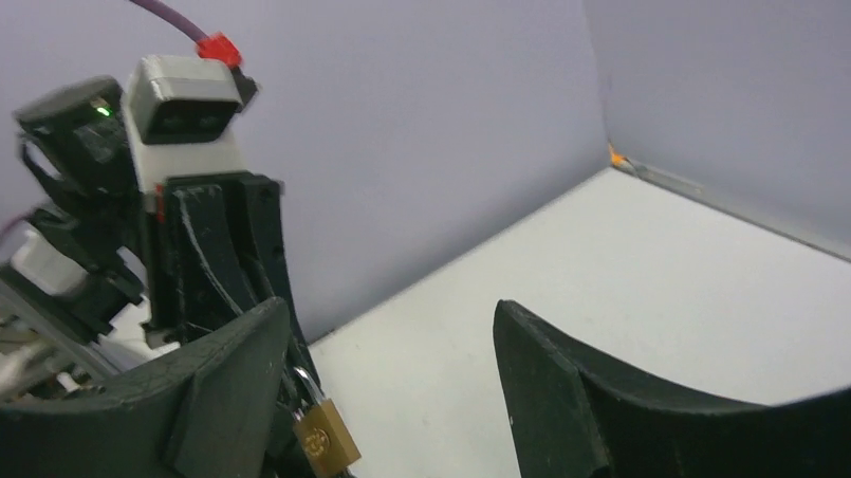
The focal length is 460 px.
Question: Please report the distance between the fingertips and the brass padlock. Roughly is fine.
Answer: Approximately 0.10 m

